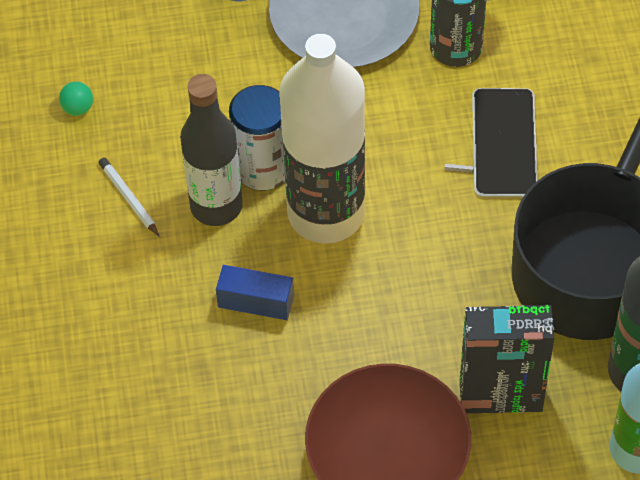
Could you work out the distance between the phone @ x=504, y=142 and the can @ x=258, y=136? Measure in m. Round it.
0.3
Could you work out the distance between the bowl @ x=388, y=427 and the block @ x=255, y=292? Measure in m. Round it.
0.2
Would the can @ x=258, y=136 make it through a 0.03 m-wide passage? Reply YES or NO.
NO
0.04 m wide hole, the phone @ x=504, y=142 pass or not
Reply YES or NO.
NO
